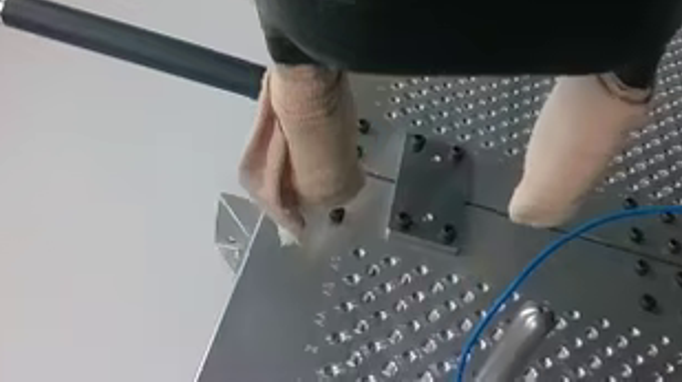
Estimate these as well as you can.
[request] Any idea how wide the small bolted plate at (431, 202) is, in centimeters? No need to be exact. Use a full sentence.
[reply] The real-world width of the small bolted plate at (431, 202) is close to 6 centimeters.
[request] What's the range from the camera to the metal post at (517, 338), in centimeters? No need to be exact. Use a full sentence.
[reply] The range from the camera to the metal post at (517, 338) is 22 centimeters.
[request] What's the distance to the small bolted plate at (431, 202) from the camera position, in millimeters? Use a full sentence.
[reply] The small bolted plate at (431, 202) is at a depth of 453 millimeters.
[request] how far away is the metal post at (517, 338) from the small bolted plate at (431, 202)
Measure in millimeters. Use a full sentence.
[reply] The distance separating the small bolted plate at (431, 202) and the metal post at (517, 338) is roughly 237 millimeters.
